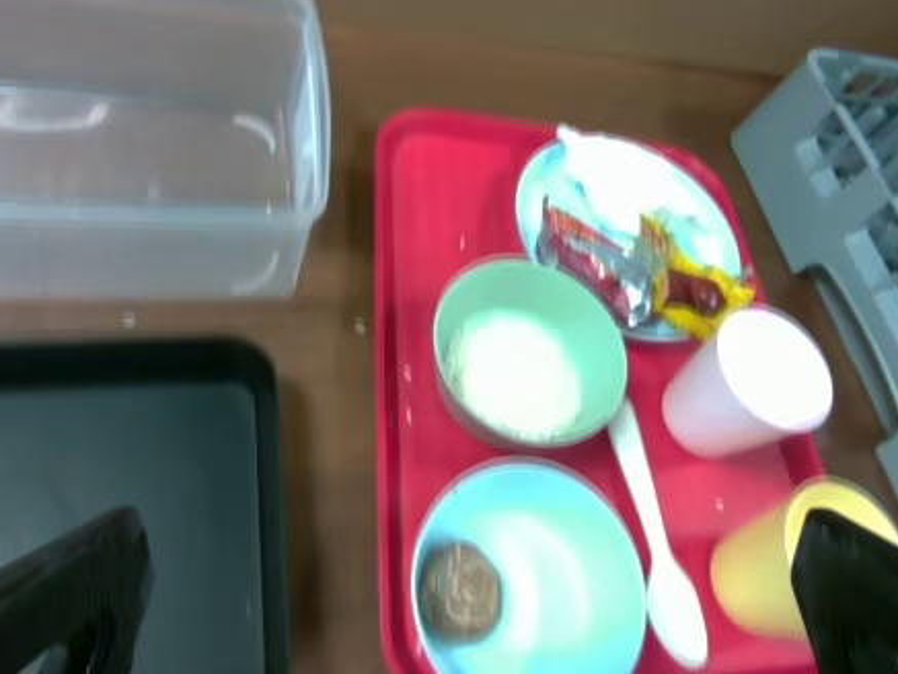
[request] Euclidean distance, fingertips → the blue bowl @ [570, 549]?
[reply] 297mm in a straight line.
